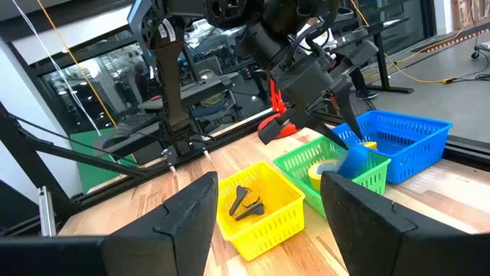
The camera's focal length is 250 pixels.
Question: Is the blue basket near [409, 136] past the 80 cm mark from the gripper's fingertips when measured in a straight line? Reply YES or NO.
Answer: NO

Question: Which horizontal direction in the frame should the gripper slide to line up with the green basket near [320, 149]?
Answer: right

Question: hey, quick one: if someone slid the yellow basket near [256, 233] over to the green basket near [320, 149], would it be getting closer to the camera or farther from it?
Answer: farther

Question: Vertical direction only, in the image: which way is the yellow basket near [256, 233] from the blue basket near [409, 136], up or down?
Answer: down

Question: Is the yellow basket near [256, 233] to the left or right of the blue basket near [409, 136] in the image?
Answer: left

